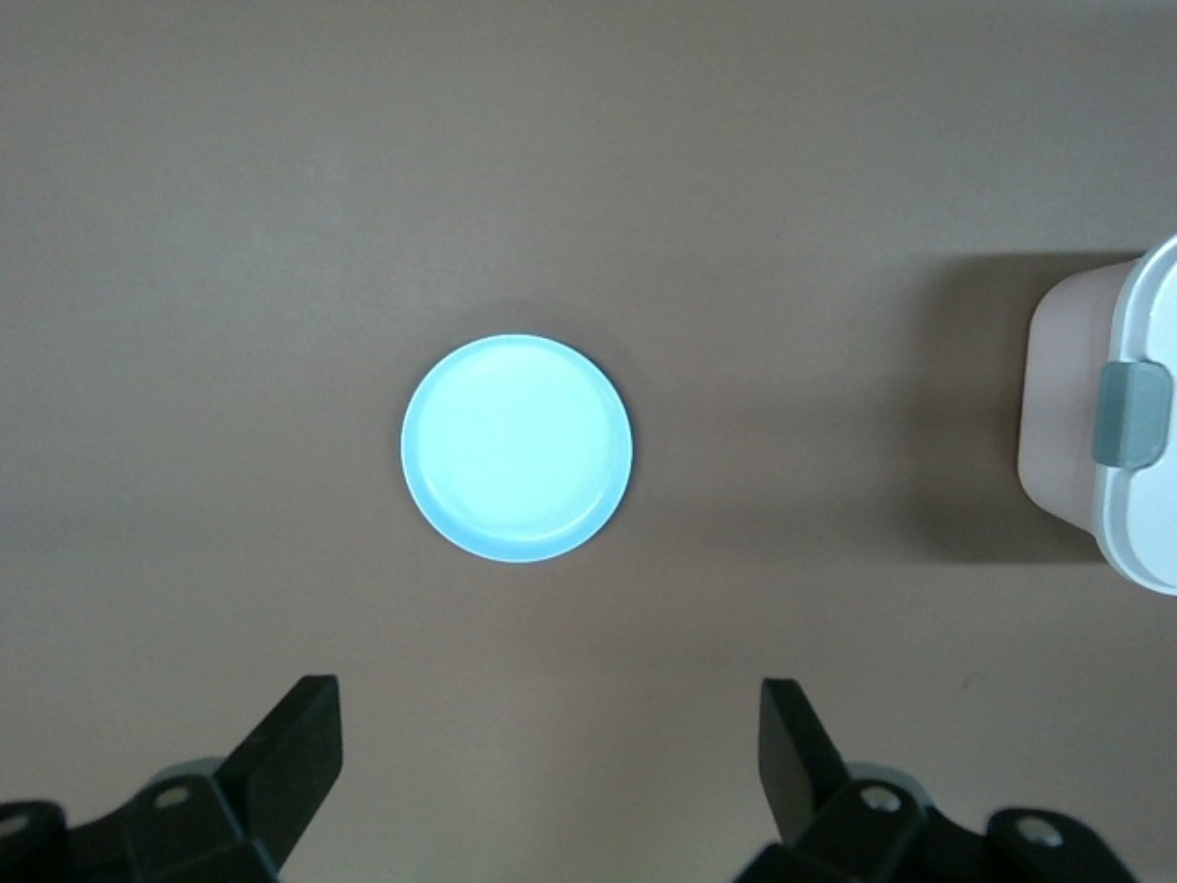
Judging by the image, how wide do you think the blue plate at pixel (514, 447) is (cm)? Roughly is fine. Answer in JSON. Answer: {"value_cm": 19}
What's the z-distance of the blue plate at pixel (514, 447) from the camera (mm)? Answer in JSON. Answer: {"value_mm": 591}
